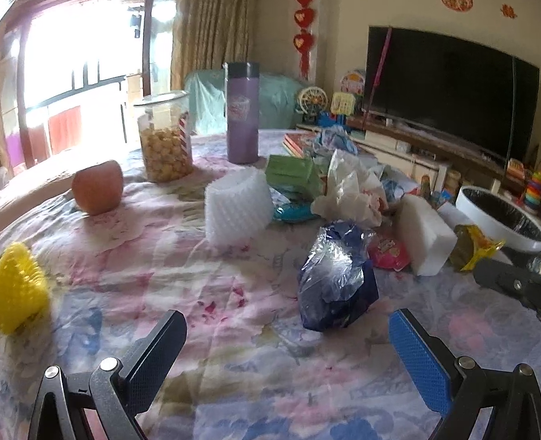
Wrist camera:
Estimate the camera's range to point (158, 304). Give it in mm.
Estimated at 187 millimeters.
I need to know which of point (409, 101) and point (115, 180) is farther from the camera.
The farther one is point (409, 101).
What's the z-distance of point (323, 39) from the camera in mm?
I'd say 1607 millimeters.
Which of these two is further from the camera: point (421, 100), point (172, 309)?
Farther: point (421, 100)
